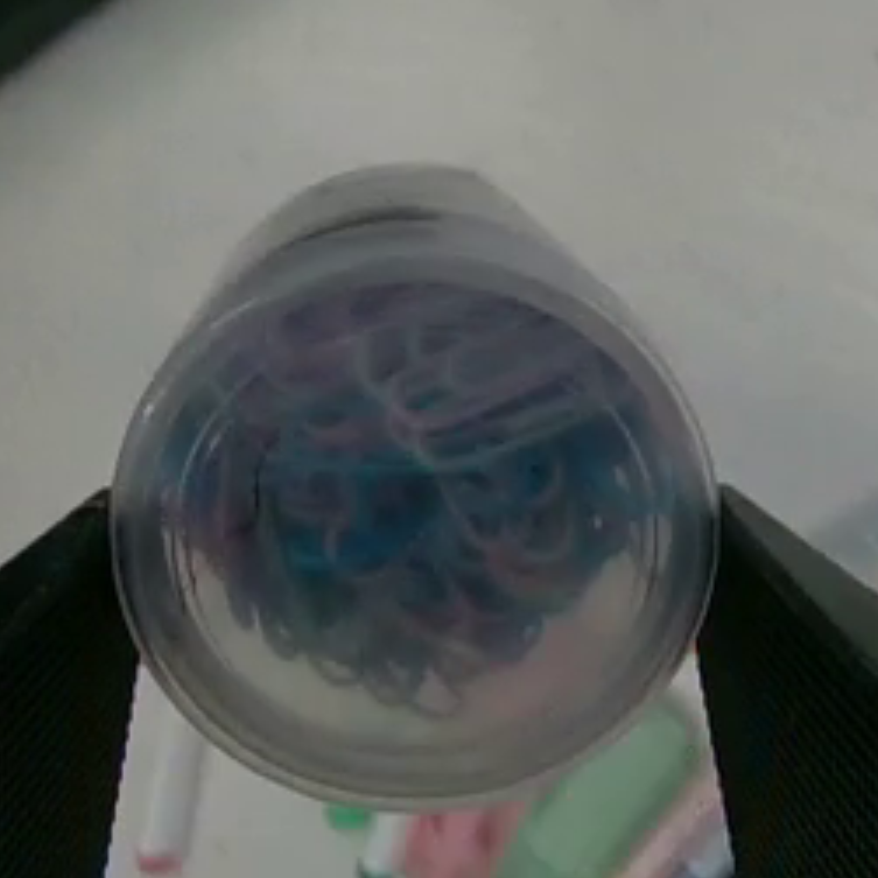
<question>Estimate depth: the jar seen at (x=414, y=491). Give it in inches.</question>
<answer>5.4 inches</answer>
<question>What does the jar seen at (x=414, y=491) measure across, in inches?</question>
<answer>2.2 inches</answer>
